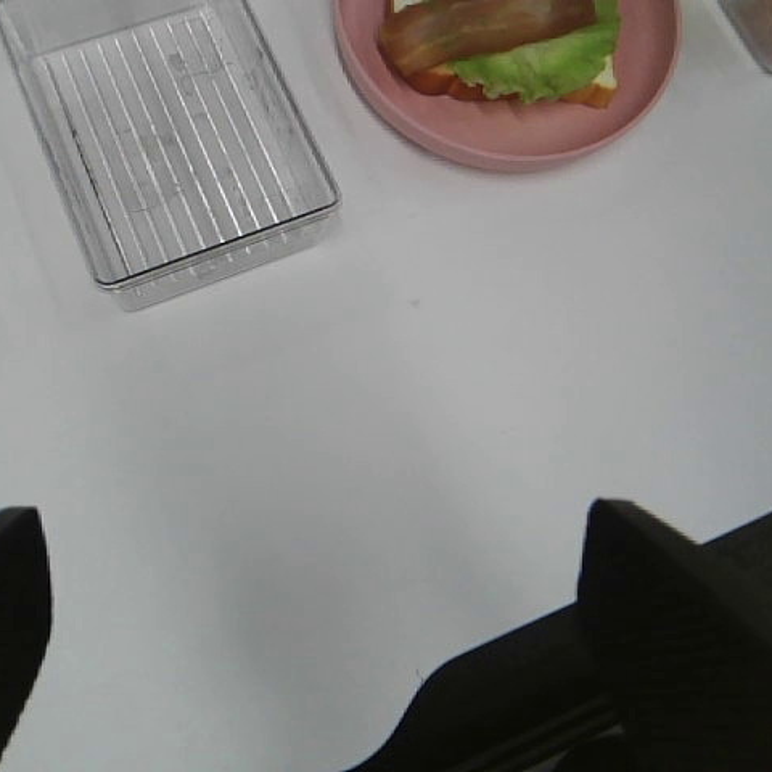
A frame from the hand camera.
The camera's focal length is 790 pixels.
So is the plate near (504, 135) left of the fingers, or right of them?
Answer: right
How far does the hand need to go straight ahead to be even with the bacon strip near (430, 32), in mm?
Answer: approximately 394 millimeters
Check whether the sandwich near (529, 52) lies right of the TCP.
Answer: yes
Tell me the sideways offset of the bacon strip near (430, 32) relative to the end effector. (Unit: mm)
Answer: right: 73 millimeters
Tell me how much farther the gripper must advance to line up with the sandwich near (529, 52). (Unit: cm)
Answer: approximately 39.3 centimeters
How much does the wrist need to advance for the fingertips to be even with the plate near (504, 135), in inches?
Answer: approximately 15.2 inches
